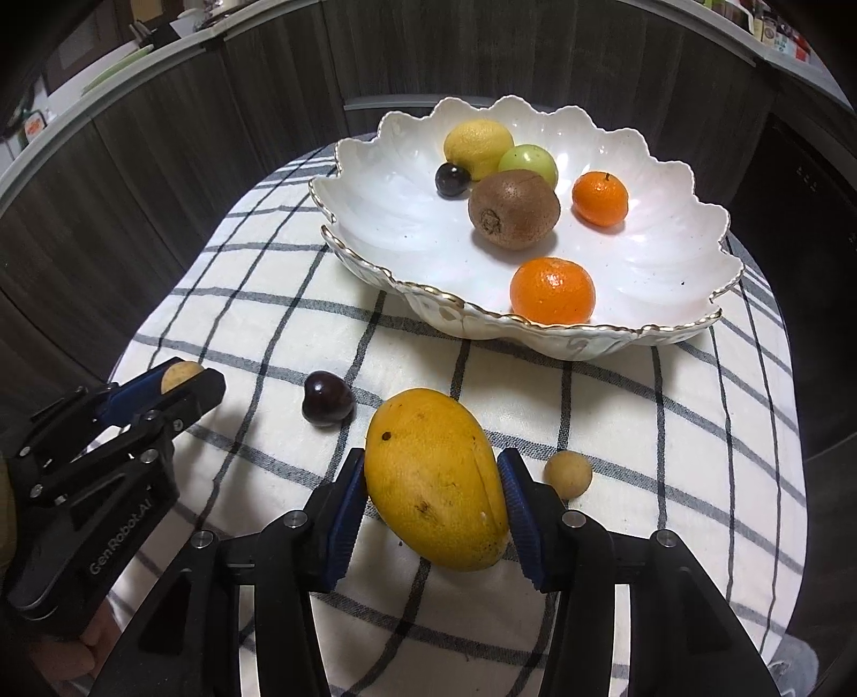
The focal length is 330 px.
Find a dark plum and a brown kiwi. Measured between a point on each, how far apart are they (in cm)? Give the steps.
Dark plum: at (328, 400), depth ≈ 15.3 cm
Brown kiwi: at (515, 209), depth ≈ 17.4 cm
Difference across the image ≈ 14.6 cm
Depth difference = 17.4 − 15.3 = 2.1 cm
Total distance = √(difference across the image² + depth difference²) = √(14.6² + 2.1²) = 14.8 cm
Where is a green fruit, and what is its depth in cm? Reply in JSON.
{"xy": [531, 164], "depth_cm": 20.1}
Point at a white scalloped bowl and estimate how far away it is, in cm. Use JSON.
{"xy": [375, 215], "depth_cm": 21.3}
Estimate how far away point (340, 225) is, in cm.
16.3
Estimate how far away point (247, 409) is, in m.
0.17
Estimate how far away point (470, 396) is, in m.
0.17
